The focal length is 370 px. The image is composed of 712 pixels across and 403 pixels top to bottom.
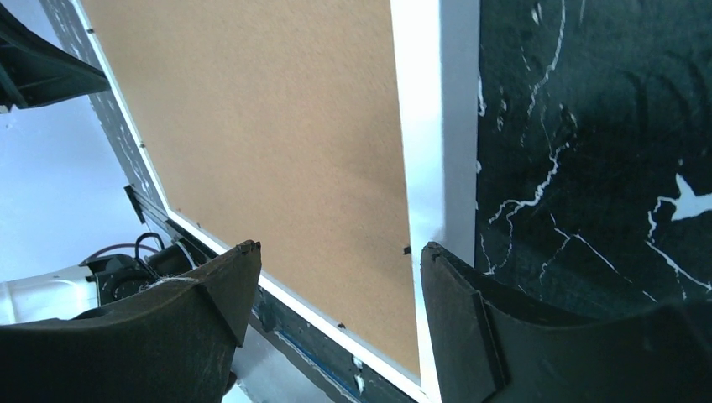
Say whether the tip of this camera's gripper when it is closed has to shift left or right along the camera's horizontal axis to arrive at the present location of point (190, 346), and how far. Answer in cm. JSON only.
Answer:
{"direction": "left", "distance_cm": 3.2}

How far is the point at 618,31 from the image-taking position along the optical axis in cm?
9.9

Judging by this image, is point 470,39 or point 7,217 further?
point 7,217

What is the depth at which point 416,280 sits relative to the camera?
0.566 ft

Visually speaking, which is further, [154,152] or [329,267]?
[154,152]

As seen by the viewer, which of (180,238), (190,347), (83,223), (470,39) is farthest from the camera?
(83,223)

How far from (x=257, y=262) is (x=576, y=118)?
0.125 metres

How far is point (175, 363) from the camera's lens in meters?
0.079

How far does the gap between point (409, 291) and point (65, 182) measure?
0.785m

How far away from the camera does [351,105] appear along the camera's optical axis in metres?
0.161

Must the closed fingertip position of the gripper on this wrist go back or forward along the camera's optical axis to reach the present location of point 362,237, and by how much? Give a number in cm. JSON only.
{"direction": "forward", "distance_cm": 5.0}

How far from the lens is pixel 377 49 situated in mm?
138

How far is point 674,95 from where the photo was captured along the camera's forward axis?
0.097 metres

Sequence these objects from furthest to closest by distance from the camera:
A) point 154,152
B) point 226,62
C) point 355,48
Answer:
point 154,152, point 226,62, point 355,48

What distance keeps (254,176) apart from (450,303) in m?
0.194

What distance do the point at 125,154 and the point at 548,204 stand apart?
2.352 ft

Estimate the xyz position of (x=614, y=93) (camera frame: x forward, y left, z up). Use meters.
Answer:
(0.106, -0.076, 0.033)

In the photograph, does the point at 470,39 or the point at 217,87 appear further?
the point at 217,87

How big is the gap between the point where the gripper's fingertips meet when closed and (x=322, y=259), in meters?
0.097

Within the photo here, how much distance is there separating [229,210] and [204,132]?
0.240ft

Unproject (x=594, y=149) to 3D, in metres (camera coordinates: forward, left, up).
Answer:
(0.117, -0.077, 0.018)

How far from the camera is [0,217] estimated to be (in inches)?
25.42

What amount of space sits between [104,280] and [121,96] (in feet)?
0.830

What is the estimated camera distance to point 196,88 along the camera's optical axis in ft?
0.873

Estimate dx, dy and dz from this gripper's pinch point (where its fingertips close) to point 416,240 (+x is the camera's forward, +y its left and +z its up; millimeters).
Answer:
(11, -34, 2)

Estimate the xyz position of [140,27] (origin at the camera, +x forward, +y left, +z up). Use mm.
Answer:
(287, 172, 142)

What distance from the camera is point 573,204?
129mm
